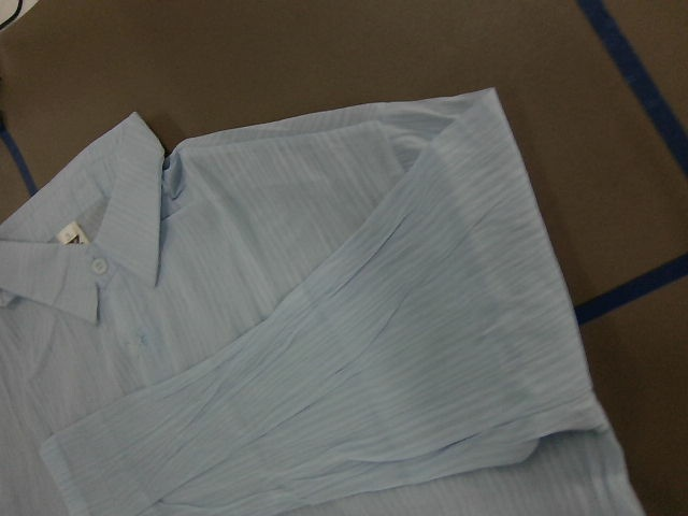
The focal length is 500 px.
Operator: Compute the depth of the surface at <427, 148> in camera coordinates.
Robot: around 11 inches
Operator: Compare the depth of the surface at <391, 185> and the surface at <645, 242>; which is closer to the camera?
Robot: the surface at <645, 242>
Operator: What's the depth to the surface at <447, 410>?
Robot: around 12 inches
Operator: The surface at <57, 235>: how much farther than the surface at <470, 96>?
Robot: around 5 inches
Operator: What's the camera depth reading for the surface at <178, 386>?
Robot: around 15 inches
